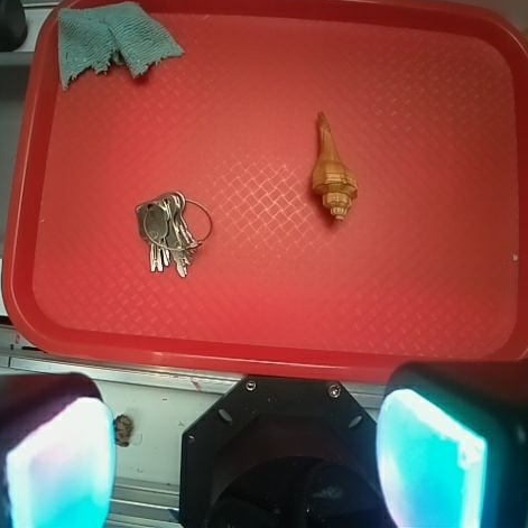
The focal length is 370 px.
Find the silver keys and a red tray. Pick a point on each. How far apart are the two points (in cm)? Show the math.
Silver keys: at (169, 230), depth ≈ 28.0 cm
Red tray: at (519, 192), depth ≈ 28.6 cm
Difference in the image plane ≈ 28.4 cm
Depth difference = 28.6 − 28.0 = 0.6 cm
Distance = √(difference in the image plane² + depth difference²) = √(28.4² + 0.6²) = 28.4 cm
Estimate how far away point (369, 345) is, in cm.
28.1
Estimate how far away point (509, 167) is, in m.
0.287
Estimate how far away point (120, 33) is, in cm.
29.4
